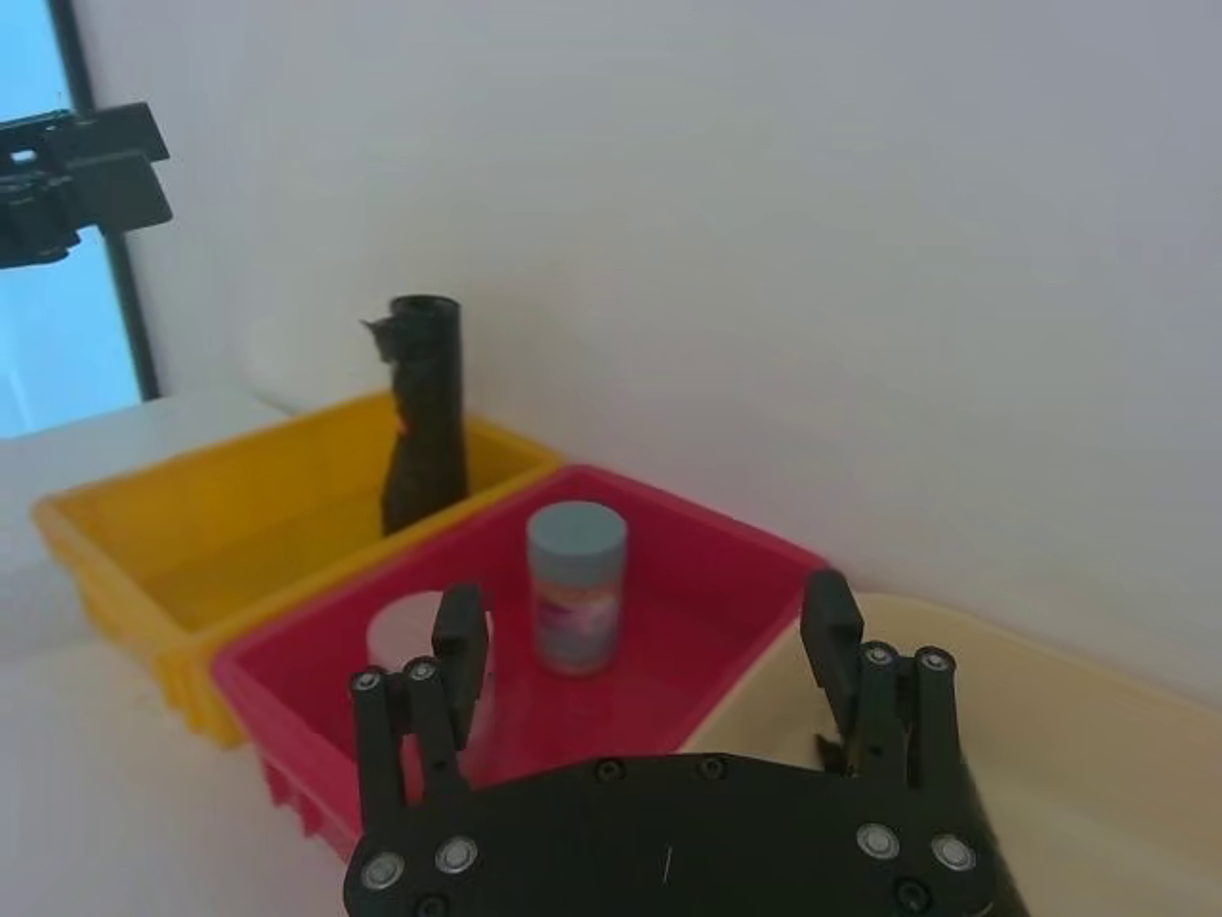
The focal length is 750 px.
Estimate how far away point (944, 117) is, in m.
0.29
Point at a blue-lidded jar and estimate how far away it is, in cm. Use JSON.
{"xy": [575, 539], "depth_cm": 36.2}
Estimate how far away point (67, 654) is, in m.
0.40
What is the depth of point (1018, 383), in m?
0.31
